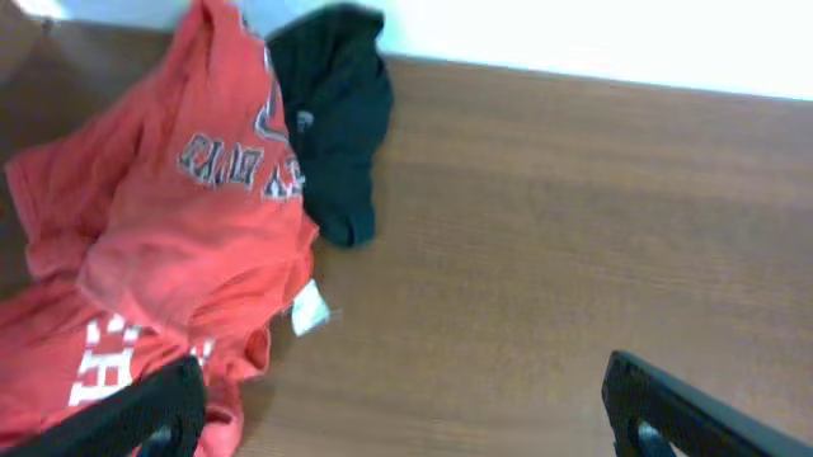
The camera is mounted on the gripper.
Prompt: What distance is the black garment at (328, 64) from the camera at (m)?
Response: 0.424m

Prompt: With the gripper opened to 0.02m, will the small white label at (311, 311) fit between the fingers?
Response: no

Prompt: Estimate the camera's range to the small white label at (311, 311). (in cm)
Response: 36.6cm

